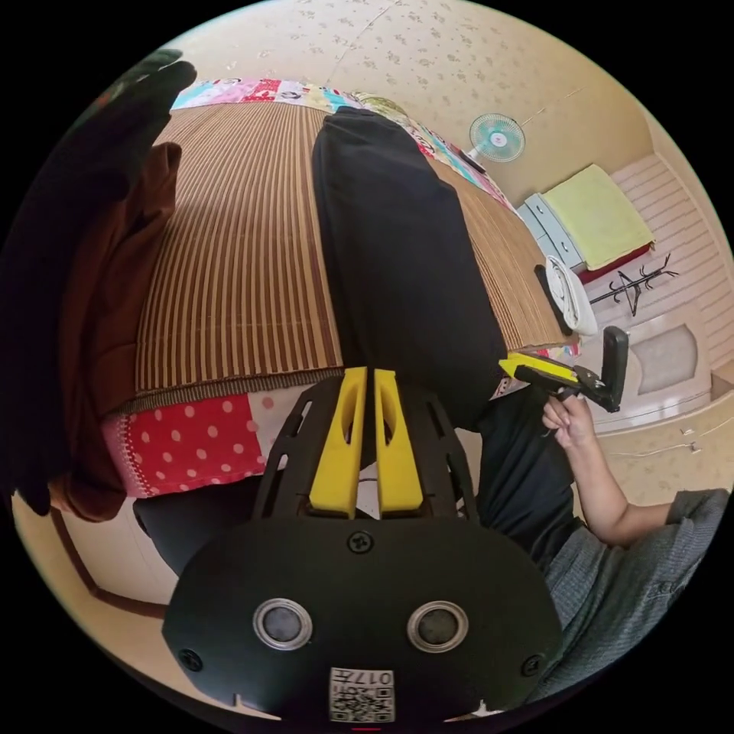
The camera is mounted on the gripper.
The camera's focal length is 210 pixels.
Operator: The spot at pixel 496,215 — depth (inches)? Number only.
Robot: 28.2
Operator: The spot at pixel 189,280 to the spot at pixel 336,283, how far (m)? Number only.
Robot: 0.159
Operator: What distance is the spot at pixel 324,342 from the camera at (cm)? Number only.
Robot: 20.5
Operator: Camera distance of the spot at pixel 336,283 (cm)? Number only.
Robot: 22.6
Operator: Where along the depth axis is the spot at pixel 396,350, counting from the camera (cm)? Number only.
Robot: 24.1
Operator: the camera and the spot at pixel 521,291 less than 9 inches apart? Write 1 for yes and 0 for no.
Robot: 0
